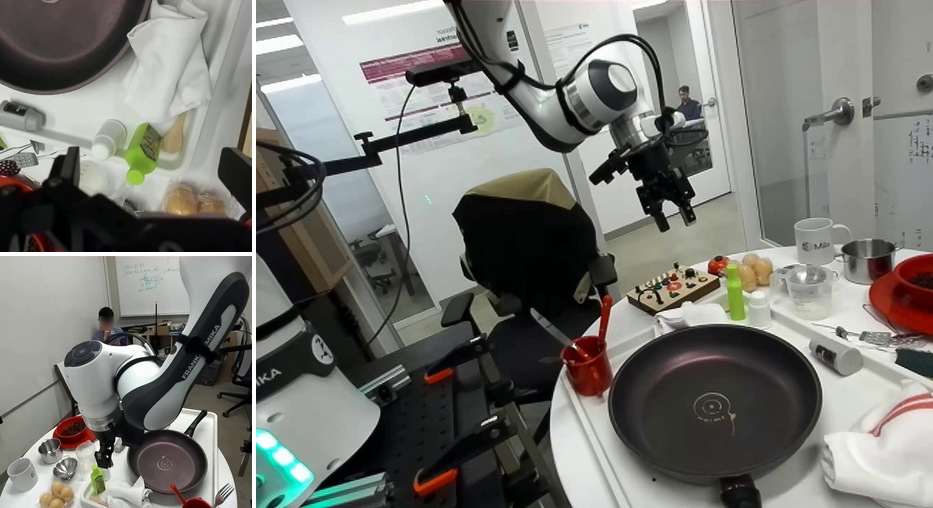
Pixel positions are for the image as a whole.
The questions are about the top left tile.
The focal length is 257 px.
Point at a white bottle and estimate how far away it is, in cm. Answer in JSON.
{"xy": [109, 138], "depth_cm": 37.8}
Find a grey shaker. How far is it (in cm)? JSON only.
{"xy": [19, 115], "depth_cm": 42.9}
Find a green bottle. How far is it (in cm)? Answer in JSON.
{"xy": [143, 150], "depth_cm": 34.5}
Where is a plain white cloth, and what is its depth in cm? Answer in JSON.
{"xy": [168, 59], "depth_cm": 30.0}
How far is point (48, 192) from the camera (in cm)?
10.4
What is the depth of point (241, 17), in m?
0.31
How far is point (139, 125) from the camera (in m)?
0.41
